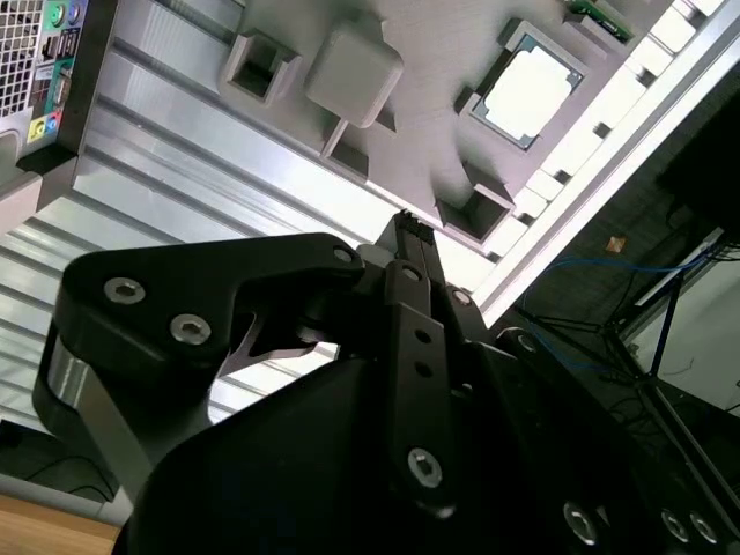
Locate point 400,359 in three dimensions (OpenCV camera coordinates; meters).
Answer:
(0.006, 0.016, 0.086)

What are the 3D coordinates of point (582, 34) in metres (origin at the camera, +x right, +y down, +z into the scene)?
(0.129, -0.146, 0.275)

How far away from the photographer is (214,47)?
28.8 cm

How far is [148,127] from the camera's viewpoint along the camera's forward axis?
31.5cm

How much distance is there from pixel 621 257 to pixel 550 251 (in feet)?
3.540

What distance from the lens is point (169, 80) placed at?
11.76 inches

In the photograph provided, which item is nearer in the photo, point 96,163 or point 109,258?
point 109,258

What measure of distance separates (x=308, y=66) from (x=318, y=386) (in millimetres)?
259

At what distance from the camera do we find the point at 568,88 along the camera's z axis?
28.1 centimetres

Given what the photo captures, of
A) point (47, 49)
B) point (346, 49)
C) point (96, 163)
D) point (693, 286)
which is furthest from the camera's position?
point (693, 286)

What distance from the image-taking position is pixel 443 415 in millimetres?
77

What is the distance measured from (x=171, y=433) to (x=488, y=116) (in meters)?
0.274

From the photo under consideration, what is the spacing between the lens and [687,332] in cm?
127.5

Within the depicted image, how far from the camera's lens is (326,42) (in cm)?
15.7

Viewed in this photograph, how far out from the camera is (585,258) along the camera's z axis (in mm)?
1287

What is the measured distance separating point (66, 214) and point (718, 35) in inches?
18.42

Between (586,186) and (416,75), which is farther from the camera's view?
(586,186)

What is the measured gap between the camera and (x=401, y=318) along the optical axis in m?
0.098

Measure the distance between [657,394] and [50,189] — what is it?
1.246m

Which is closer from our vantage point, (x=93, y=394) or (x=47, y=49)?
(x=93, y=394)

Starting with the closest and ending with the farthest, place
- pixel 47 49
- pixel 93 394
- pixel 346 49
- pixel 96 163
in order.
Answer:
1. pixel 93 394
2. pixel 346 49
3. pixel 47 49
4. pixel 96 163

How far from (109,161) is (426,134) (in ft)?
0.746

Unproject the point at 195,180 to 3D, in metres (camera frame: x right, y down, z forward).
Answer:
(-0.128, -0.070, 0.336)
